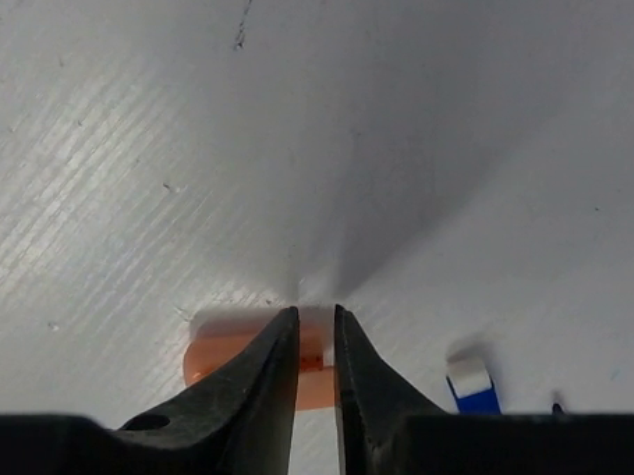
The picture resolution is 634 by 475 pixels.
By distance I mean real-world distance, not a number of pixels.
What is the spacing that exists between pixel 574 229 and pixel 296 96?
8.7 centimetres

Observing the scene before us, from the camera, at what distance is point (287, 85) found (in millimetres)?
132

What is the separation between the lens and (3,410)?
0.556 feet

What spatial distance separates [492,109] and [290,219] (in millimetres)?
59

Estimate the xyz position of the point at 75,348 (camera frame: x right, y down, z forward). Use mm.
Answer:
(-70, 33, 161)

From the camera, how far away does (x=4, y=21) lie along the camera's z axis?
0.123 metres

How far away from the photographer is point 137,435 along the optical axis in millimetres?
67

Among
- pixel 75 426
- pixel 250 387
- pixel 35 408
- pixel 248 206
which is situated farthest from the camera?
pixel 35 408

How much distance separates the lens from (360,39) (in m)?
0.128

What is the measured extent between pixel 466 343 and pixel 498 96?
75mm

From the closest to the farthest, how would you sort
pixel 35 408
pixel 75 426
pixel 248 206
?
pixel 75 426
pixel 248 206
pixel 35 408

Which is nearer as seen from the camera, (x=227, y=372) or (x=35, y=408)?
(x=227, y=372)

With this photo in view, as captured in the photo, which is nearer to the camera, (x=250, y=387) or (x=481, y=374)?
(x=250, y=387)

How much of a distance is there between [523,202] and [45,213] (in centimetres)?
12.6

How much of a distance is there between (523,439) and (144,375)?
15.1cm

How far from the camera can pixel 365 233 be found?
0.492ft

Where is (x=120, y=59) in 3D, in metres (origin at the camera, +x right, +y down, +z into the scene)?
(-0.045, -0.041, 0.127)

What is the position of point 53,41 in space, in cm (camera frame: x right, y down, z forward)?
(-5.9, -4.4, 12.5)

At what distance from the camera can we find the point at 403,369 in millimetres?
172

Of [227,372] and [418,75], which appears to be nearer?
[227,372]

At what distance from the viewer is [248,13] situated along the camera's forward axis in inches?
4.90

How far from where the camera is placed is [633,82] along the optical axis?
0.136 meters

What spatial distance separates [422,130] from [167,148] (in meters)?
0.063
